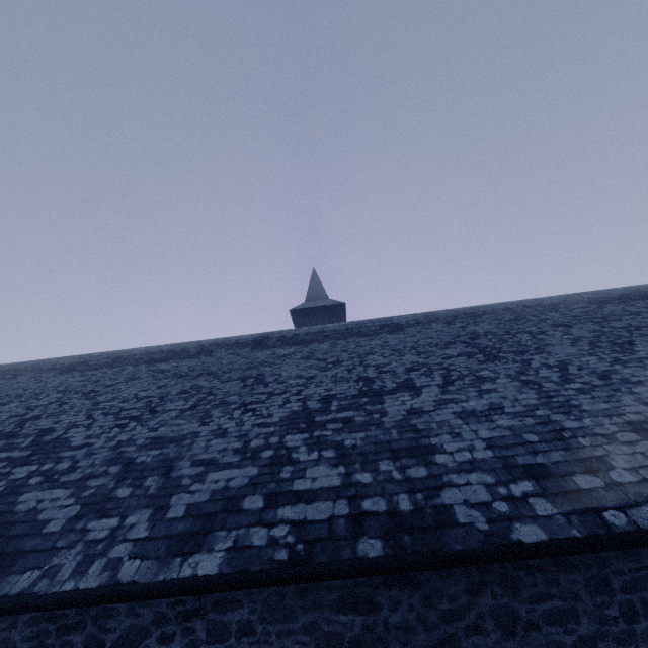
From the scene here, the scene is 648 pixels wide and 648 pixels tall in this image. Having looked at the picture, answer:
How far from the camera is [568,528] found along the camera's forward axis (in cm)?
414

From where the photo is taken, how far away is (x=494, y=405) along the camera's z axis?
6652 mm

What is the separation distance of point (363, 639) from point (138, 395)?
8.23m

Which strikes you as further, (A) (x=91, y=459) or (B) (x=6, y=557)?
(A) (x=91, y=459)

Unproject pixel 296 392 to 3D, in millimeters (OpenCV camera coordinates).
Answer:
(-719, 1765, 8367)

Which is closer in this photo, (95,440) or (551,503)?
(551,503)

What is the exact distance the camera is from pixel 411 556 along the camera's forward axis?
405cm

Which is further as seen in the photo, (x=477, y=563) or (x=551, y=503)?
(x=551, y=503)

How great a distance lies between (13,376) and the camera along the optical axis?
12070 millimetres

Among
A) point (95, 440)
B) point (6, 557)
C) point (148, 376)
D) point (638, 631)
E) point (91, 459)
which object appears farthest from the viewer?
point (148, 376)

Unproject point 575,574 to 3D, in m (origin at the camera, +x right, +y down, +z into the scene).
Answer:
(3.12, 3.11, 4.02)

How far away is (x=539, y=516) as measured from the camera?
14.2ft

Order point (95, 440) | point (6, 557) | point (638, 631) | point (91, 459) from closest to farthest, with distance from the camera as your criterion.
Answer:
point (638, 631) → point (6, 557) → point (91, 459) → point (95, 440)

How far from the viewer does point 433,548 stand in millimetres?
4113

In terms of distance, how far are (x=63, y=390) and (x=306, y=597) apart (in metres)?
10.3

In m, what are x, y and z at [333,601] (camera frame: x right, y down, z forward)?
(0.12, 3.49, 4.07)

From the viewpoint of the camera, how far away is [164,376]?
10.6 metres

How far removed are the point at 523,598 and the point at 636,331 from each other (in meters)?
8.48

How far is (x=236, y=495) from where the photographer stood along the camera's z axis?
531cm

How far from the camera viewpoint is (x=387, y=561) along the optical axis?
4.04 meters

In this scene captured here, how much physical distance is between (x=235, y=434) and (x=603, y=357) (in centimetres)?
884

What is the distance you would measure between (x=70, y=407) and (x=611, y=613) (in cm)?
1185

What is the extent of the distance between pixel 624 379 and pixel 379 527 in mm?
6385
